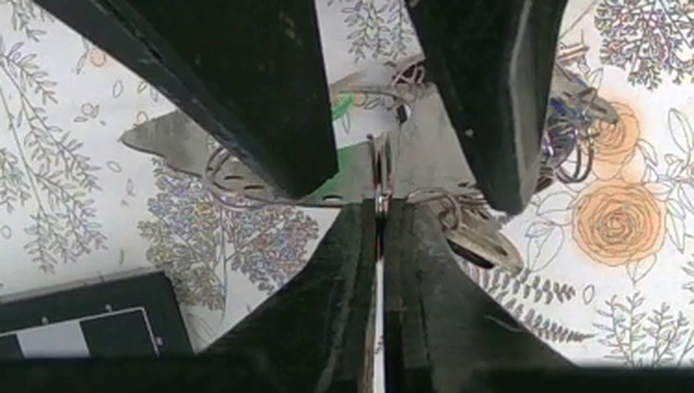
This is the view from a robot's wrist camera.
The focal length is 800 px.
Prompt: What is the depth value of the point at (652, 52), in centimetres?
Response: 32.4 centimetres

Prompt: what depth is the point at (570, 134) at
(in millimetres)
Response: 337 millimetres

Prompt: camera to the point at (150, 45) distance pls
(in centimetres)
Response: 10.1 centimetres

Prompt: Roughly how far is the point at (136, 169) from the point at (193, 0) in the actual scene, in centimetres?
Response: 30.2 centimetres

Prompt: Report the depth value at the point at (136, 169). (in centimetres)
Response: 39.4 centimetres

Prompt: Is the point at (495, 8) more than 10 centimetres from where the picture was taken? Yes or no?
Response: no

